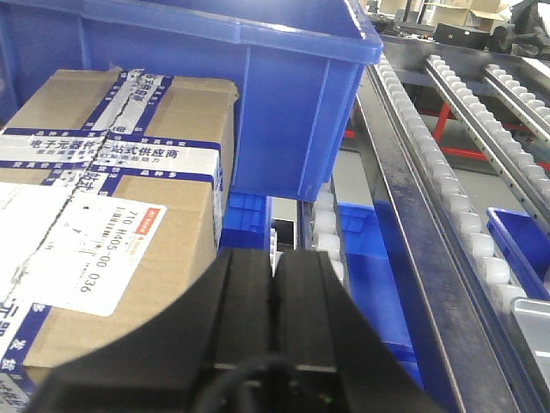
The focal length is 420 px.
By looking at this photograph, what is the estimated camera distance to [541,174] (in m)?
0.631

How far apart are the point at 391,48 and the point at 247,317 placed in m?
0.980

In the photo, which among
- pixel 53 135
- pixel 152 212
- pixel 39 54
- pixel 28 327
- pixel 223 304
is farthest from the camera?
pixel 39 54

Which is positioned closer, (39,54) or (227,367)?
(227,367)

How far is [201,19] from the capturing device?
0.346 m

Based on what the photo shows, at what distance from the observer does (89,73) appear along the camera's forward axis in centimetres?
39.5

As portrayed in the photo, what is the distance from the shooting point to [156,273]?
241mm

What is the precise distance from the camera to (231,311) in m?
0.091

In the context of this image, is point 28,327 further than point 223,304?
Yes

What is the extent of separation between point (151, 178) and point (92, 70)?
163mm

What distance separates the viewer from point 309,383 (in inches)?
2.83

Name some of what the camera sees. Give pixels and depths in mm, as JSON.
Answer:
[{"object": "taped cardboard box", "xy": [112, 216], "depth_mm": 271}]

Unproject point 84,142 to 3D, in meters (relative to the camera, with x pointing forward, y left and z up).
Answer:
(0.323, 0.136, 0.034)

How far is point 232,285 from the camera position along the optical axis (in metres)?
0.100

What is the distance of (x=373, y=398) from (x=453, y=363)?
280 millimetres

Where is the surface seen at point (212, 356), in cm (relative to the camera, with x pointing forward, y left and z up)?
(7.4, 0.9, -2.9)

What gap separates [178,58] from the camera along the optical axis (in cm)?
38.4

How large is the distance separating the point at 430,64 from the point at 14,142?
85.7 centimetres
